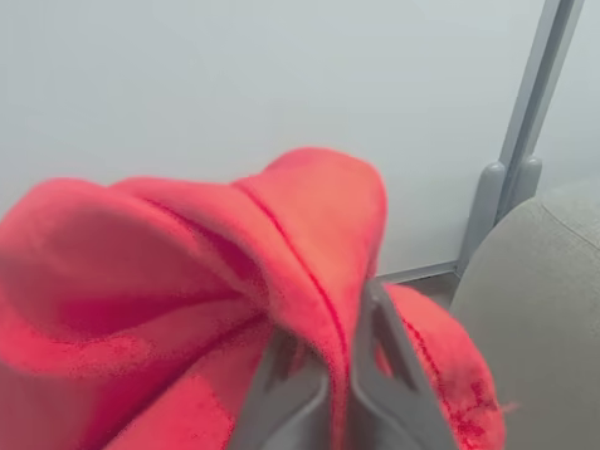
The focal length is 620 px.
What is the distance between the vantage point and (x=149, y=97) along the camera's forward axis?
60.8cm

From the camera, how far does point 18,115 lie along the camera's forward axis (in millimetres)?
565

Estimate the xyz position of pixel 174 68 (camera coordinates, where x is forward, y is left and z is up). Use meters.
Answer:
(0.605, 0.118, 0.149)

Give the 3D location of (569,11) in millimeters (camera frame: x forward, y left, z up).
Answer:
(785, -352, 279)

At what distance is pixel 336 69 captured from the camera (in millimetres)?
682

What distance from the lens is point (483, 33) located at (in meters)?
0.74

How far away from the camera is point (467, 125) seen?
0.81m

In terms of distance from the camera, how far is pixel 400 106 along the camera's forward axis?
747mm

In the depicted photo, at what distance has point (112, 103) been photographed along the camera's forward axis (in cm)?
59.5

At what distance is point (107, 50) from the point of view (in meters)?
0.57

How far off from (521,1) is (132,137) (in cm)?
48.9

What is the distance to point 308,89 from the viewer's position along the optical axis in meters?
0.68

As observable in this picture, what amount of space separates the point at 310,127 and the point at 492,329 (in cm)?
30.4

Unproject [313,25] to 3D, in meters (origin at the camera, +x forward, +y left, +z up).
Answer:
(0.644, -0.016, 0.205)
